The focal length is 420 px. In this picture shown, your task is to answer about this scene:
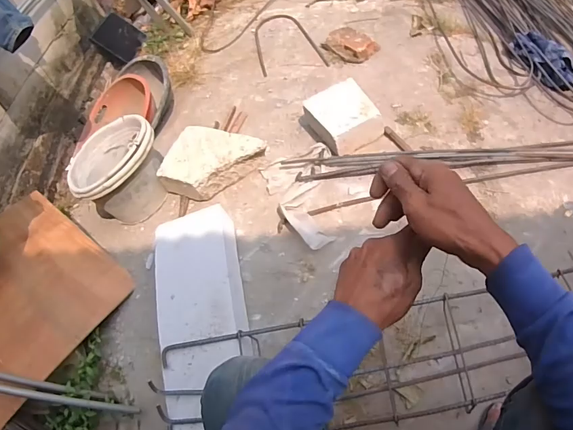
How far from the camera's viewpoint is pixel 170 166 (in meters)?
1.17

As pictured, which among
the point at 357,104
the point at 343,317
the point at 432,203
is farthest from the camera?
the point at 357,104

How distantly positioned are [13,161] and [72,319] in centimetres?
70.7

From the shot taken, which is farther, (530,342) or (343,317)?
(343,317)

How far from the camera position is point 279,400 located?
352mm

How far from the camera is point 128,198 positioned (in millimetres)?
1108

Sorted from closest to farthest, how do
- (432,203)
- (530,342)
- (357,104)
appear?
(530,342) < (432,203) < (357,104)

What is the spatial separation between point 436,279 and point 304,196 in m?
0.41

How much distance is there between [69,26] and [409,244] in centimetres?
169.2

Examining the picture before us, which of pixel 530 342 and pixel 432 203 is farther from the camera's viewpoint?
pixel 432 203

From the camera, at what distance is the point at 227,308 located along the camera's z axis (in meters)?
0.89

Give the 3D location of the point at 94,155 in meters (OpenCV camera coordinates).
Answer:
(-0.583, -0.194, 1.158)

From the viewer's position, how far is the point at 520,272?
11.55 inches

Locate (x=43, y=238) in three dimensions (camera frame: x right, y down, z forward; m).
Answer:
(-0.711, 0.042, 1.066)

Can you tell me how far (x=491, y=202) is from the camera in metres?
0.96

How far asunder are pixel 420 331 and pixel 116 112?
135.1 centimetres

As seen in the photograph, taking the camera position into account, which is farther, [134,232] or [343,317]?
[134,232]

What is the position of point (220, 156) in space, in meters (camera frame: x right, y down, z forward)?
(-0.185, -0.163, 1.140)

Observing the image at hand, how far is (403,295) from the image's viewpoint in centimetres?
39.3

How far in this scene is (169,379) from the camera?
83.2cm

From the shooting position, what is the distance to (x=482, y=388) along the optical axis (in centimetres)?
73.3

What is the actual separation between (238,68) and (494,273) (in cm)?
138.3

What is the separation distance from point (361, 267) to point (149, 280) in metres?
0.82
